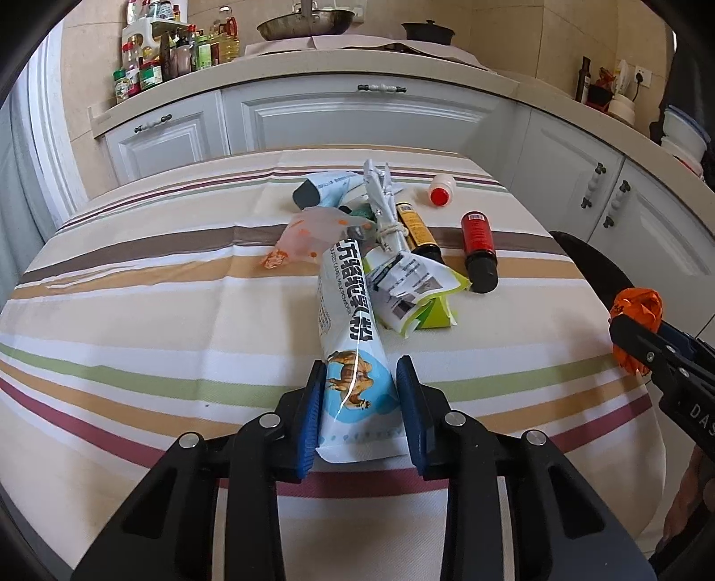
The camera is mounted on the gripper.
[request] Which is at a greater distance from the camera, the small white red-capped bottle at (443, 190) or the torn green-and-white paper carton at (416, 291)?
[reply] The small white red-capped bottle.
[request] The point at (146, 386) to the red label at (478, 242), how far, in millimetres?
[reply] About 228 mm.
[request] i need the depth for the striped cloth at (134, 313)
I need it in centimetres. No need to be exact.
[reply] About 14 cm.
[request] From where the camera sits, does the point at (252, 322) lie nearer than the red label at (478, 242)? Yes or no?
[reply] Yes.
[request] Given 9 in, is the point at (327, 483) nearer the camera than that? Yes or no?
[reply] Yes.
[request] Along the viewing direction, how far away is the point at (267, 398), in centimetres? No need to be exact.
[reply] About 12 cm.
